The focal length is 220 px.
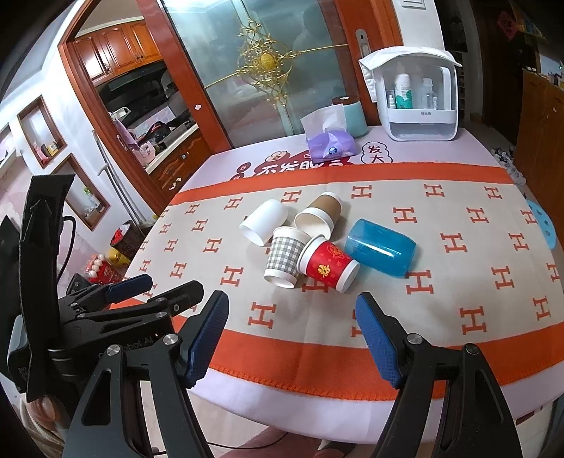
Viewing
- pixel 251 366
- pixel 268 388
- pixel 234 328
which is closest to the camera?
pixel 268 388

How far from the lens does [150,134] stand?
1469mm

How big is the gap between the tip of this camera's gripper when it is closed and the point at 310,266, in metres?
0.201

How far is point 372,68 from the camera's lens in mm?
412

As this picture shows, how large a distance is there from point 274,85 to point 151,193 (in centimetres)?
117.6

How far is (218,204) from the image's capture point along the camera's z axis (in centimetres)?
63.4

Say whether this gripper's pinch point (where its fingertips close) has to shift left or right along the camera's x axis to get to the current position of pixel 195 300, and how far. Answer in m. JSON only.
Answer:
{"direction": "left", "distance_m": 0.078}

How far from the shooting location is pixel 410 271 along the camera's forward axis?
32.5 centimetres

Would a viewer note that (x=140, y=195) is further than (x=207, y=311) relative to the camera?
Yes

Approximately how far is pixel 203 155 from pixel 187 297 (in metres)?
2.143

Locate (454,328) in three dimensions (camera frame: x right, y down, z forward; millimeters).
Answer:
(246, 130, 238)

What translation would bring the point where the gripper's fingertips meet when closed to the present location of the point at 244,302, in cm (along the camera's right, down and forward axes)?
(-8.9, 7.6, 25.6)

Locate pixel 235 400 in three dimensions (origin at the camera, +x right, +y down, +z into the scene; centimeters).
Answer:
(-8.9, 25.3, 26.8)

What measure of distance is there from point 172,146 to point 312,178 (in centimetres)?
157.6

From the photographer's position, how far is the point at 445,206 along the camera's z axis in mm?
377

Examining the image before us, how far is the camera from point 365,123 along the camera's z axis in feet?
2.099

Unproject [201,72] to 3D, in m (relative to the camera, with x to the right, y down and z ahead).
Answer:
(-0.389, -0.733, 0.653)

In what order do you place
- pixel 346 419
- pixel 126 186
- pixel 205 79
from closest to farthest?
pixel 346 419, pixel 205 79, pixel 126 186

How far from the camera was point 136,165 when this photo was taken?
1154 millimetres

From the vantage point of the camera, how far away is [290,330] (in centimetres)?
32.7

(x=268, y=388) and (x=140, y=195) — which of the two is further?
(x=140, y=195)

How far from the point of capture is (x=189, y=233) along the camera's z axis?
586 millimetres

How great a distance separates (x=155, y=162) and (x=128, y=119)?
0.824 metres

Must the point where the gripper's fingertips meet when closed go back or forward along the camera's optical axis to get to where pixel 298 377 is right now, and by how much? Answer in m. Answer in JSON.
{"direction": "forward", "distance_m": 0.144}

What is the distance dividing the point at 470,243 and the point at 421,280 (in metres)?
0.140

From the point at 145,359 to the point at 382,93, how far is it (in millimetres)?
720

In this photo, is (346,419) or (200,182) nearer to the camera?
(346,419)
